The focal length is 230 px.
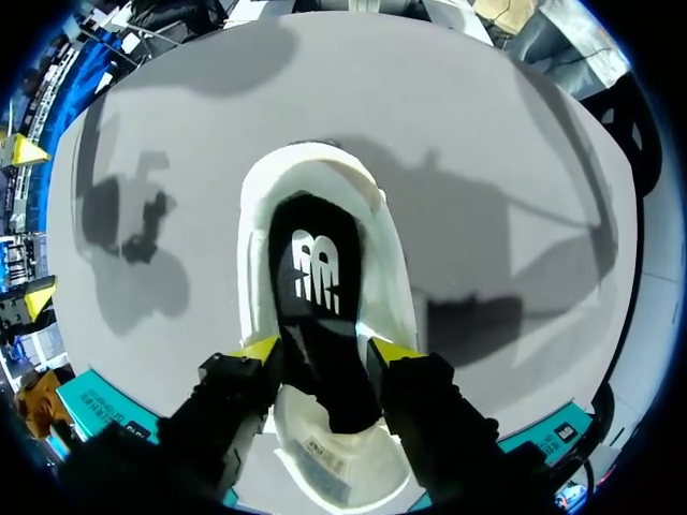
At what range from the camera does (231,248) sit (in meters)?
0.192

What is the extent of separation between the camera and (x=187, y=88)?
173 millimetres

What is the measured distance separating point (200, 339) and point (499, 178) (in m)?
0.356

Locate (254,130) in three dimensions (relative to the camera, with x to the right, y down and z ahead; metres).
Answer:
(-0.076, -0.118, 0.179)

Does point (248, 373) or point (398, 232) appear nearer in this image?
point (248, 373)

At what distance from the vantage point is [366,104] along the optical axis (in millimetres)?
173

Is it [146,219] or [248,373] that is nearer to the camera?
[248,373]

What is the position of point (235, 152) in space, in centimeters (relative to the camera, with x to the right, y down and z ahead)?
(-9.4, -9.7, 18.2)

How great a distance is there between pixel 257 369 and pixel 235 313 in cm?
14.6

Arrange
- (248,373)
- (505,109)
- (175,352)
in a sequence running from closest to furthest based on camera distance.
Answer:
(248,373)
(505,109)
(175,352)

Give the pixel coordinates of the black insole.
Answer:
[317,267]

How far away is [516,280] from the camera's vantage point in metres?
0.185

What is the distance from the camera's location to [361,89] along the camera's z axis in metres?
0.171

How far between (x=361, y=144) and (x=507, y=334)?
25.2 cm

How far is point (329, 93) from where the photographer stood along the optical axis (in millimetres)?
173

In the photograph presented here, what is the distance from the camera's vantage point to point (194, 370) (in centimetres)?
21.0

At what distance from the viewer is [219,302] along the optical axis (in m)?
0.198

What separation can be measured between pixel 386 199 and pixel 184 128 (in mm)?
231
